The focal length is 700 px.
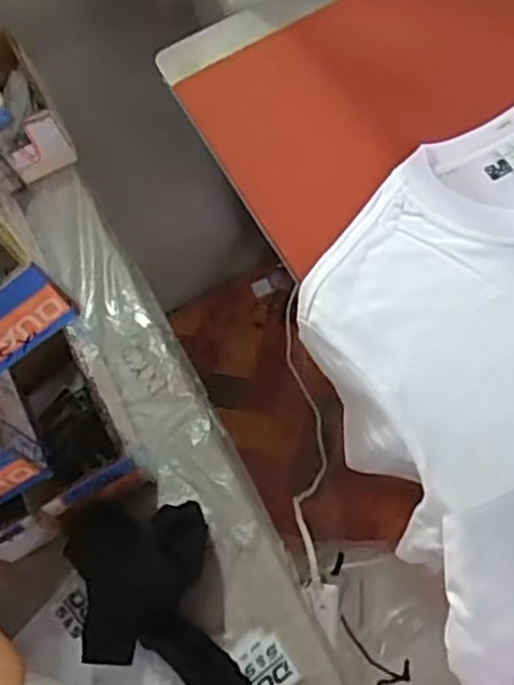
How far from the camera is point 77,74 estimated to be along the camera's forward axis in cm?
96.0

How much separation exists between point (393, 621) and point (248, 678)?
1.180 ft

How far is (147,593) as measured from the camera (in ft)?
1.852

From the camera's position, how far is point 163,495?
2.040 ft

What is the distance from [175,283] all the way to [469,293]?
935 millimetres

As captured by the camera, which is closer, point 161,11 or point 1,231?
point 1,231

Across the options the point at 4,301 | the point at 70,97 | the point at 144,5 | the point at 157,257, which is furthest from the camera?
the point at 157,257

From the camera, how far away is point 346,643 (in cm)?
83.9

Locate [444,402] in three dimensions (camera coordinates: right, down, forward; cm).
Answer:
(13.0, 4.0, 47.6)

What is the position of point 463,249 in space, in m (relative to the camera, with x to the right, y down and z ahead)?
(0.157, -0.071, 0.512)

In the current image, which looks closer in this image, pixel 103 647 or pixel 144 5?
pixel 103 647

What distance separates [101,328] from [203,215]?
57.8 cm

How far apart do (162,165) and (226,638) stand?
2.515 feet

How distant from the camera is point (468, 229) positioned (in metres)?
0.516

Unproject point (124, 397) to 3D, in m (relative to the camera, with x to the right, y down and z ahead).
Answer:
(-0.118, 0.048, 0.664)

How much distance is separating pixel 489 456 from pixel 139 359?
351mm

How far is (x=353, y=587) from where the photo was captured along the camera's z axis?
89.0 cm

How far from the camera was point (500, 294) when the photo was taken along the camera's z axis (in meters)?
0.497

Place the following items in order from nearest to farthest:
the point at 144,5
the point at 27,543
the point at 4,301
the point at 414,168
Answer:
1. the point at 4,301
2. the point at 414,168
3. the point at 27,543
4. the point at 144,5

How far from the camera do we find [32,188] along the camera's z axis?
0.776m

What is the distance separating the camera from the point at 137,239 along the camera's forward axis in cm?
127.4

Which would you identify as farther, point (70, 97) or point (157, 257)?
point (157, 257)

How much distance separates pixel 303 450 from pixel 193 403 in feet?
2.172
